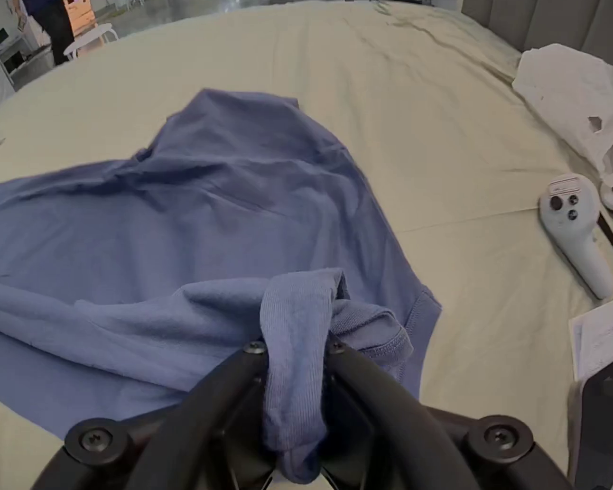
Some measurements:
> What distance separates the spot at pixel (352,37) from the camera? Tell me briefly.
That's 38.7 centimeters.
> What distance separates the spot at pixel (391,249) from the camera? Tell me briefly.
That's 19.0 centimeters.
> What distance separates the spot at pixel (333,38) from the camera? Tell me briefly.
That's 38.1 centimeters.
